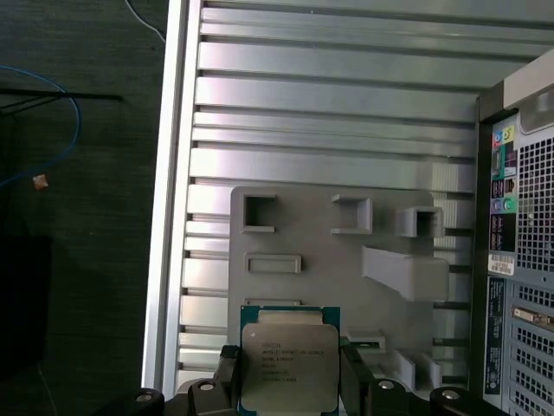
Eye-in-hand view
Prompt: nearer the camera? the chip at pixel (290, 355) or the grey tray at pixel (329, 251)
Response: The chip.

Prompt: The point at (112, 222) or the point at (216, 29): which one is nearer the camera?
Response: The point at (216, 29).

Prompt: Report the point-to-point distance between the grey tray at pixel (329, 251) and the slatted table at pixel (329, 96).
Response: Approx. 6.7 inches.

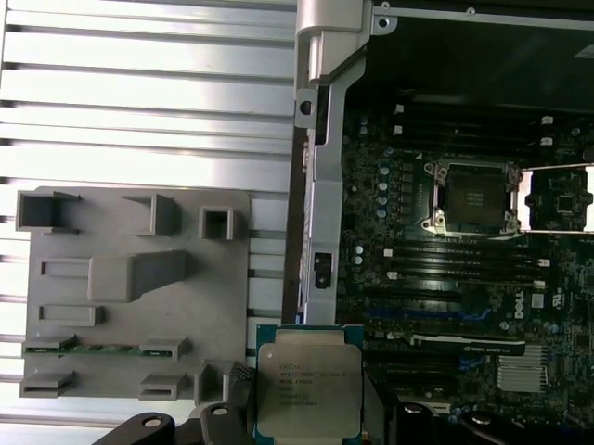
Prompt: nearer the camera? the point at (275, 312) or the cpu at pixel (308, 390)
Response: The cpu at pixel (308, 390).

Prompt: Report the point-to-point distance between the point at (173, 130) and the cpu at pixel (308, 390).
Response: Approx. 12.3 inches.

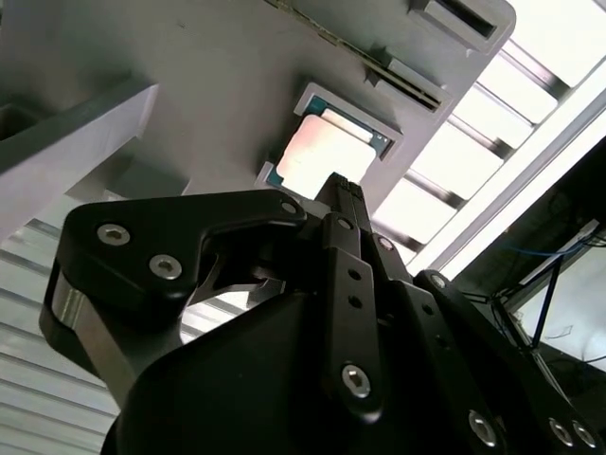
Prompt: nearer the camera? the cpu at pixel (327, 157) or the point at (547, 339)
Response: The cpu at pixel (327, 157).

Prompt: Report the point-to-point distance between the point at (53, 98) and the cpu at pixel (327, 157).
Response: Approx. 5.9 inches.

